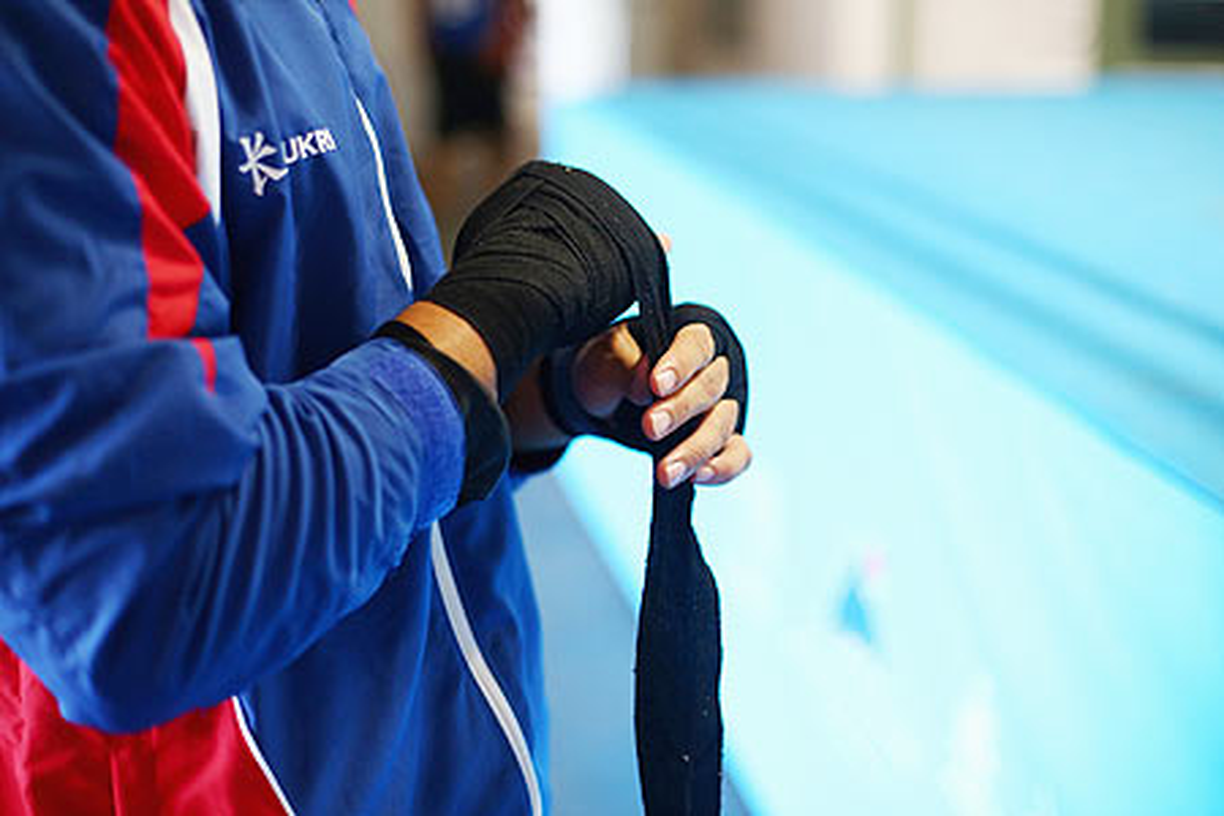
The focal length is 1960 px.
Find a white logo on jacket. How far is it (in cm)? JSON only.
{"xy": [284, 153], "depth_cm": 121.0}
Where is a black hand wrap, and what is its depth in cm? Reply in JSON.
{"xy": [545, 265], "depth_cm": 128.4}
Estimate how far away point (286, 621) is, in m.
1.140
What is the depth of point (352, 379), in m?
1.182
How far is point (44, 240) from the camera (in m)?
1.063
